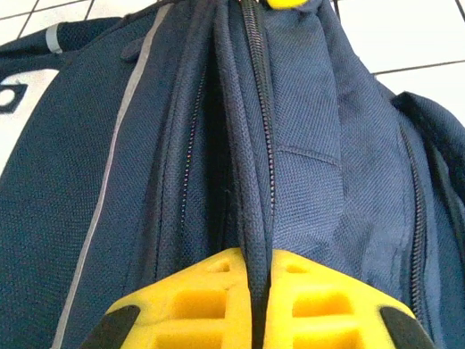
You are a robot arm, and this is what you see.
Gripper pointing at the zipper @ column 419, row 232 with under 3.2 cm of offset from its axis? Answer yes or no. No
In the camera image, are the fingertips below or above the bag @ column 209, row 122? The fingertips appear below the bag @ column 209, row 122 in the camera image.
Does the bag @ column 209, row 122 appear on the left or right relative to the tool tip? It's left for the bag @ column 209, row 122.
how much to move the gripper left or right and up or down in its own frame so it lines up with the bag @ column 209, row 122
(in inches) Shift 0.6 in left and 0.9 in up.
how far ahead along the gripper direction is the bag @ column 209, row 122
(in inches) Still 1.7 in.
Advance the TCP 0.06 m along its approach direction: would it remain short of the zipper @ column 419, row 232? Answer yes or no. No
